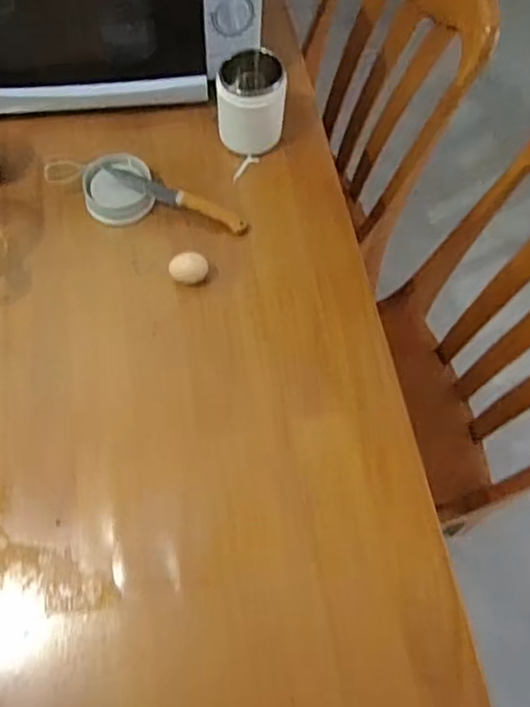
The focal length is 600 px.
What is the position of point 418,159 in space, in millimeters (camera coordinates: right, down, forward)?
(263, -338, 1149)

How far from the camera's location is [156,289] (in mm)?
801

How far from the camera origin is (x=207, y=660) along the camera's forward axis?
0.607 meters

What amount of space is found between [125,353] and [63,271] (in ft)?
0.485

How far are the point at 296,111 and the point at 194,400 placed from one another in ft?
1.526

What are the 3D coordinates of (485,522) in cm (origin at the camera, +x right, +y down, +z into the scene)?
(51.3, 40.7, 146.4)

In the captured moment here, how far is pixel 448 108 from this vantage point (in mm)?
1056

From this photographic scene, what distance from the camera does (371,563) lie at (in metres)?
0.650

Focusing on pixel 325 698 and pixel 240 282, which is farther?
pixel 240 282

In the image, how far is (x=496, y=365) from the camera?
3.468 ft

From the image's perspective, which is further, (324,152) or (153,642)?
(324,152)

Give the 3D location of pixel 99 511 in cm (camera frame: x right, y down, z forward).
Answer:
(-19.5, 18.4, 66.7)

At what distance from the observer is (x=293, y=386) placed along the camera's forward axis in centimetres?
75.0

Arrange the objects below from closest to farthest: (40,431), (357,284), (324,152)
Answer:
(40,431) < (357,284) < (324,152)

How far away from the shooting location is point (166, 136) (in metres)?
0.926

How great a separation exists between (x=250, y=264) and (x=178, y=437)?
25.4 cm

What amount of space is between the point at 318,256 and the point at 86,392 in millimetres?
351

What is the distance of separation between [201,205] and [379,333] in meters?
0.294

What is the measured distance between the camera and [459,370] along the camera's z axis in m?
1.141

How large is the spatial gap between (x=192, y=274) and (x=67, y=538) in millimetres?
365

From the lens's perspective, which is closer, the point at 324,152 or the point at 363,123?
the point at 324,152

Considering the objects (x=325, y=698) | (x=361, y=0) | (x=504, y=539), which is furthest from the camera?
(x=504, y=539)

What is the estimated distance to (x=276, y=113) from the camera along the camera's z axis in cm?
86.4
